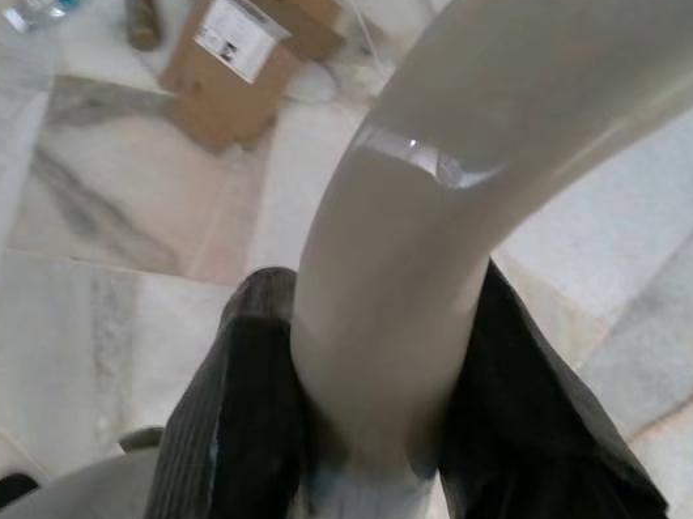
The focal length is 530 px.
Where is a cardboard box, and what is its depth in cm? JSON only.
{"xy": [241, 49], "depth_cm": 66.7}
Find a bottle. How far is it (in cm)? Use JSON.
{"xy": [45, 4], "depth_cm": 75.5}
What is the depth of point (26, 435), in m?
0.67
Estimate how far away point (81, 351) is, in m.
0.69
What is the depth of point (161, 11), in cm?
74.5
